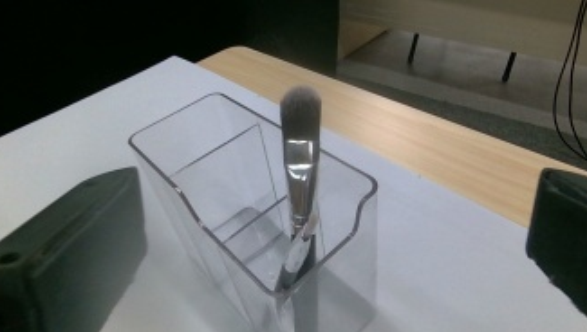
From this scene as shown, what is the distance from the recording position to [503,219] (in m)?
0.258

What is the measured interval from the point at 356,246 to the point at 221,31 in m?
0.932

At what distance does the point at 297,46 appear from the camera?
1218mm

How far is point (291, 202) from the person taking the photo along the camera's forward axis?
0.607ft

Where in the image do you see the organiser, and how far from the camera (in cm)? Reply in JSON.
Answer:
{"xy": [215, 174], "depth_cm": 21.1}

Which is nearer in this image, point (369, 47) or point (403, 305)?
point (403, 305)

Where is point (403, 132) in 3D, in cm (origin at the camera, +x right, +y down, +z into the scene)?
(10.6, -3.2, 37.6)

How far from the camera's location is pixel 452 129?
37.0 cm

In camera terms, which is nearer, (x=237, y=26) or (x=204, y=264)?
(x=204, y=264)

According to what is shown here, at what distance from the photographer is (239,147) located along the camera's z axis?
0.693 ft

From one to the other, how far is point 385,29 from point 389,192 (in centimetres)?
194.1

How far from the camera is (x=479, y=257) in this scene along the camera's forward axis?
0.240 m

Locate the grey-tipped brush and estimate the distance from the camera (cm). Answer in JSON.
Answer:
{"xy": [298, 163], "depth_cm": 18.1}

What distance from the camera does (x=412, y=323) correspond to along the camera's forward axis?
0.216 metres

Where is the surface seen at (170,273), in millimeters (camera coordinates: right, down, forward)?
(-82, 72, 266)

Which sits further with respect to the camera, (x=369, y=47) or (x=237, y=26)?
(x=369, y=47)

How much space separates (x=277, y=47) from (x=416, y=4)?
562mm

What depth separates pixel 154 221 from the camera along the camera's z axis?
306mm

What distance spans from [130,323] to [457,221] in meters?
0.218
